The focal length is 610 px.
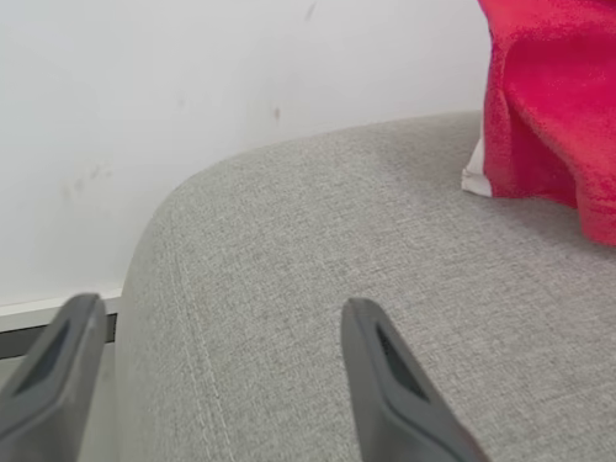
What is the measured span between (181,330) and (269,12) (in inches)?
14.80

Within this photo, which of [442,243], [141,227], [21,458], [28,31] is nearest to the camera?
[21,458]

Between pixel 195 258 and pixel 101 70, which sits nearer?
pixel 195 258

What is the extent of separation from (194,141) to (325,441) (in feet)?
1.46

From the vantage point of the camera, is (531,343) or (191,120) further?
(191,120)

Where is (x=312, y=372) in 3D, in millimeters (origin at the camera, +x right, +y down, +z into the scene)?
(1, 48, 201)

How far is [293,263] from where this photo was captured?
0.25 metres

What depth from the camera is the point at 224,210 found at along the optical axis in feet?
0.97

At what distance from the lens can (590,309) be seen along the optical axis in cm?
20.3

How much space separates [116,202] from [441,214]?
1.353ft

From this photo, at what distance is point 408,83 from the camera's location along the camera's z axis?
0.62 metres

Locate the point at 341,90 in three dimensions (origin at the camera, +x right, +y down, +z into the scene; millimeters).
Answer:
(31, -135, 601)

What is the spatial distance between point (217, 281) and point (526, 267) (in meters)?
0.12

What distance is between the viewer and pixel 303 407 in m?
0.19

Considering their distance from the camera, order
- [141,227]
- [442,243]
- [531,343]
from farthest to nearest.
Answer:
[141,227]
[442,243]
[531,343]

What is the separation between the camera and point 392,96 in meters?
0.62

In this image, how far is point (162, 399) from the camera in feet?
0.76

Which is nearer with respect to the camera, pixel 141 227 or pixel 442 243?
pixel 442 243

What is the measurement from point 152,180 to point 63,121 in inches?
3.98

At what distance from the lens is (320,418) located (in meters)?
0.19

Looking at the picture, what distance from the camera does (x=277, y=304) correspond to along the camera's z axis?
0.23 meters

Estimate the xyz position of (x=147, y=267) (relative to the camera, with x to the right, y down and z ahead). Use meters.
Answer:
(-0.083, 0.019, 0.304)
